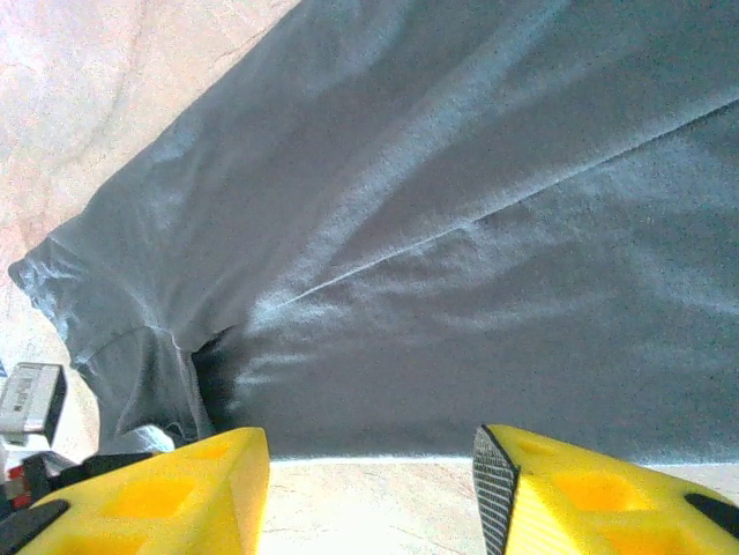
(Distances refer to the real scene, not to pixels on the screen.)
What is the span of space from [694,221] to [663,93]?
4.3 cm

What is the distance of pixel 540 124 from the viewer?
6.53 inches

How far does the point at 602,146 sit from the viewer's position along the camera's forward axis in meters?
0.158

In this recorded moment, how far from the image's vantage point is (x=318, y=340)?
26.5 centimetres

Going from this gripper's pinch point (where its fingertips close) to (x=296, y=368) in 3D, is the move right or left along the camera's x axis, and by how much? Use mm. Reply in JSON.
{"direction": "left", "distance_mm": 44}

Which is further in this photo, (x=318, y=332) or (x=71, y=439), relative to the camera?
(x=71, y=439)

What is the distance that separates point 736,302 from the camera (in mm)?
152

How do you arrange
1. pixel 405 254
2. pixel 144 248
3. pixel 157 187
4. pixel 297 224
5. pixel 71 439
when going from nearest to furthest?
pixel 405 254 < pixel 297 224 < pixel 157 187 < pixel 144 248 < pixel 71 439

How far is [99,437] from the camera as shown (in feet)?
1.596

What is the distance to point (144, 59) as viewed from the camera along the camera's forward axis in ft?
0.876

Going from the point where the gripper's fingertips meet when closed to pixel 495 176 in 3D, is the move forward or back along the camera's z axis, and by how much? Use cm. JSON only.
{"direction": "forward", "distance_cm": 8.8}

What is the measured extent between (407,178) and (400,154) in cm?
1.1

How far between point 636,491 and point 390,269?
164mm

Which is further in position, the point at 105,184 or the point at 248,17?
the point at 105,184

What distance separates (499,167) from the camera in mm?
178

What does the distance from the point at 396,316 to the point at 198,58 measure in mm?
175

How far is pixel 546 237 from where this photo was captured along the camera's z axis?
0.178 metres

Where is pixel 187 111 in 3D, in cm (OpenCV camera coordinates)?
(-10.2, -9.7, 26.1)

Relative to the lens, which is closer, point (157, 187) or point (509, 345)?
point (509, 345)

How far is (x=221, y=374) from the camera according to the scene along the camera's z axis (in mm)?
327

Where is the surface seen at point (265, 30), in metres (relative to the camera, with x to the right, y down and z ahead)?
(-0.048, -0.119, 0.216)

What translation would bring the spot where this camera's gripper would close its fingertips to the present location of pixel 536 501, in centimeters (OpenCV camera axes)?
(2.2, -0.4, -3.1)

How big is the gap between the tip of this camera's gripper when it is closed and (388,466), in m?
0.192

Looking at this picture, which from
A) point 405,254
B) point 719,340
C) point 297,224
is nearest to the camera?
point 719,340

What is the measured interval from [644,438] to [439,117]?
15.5 cm

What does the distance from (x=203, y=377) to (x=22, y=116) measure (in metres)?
0.261

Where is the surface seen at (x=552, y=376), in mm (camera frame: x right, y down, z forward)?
(81, 42, 195)
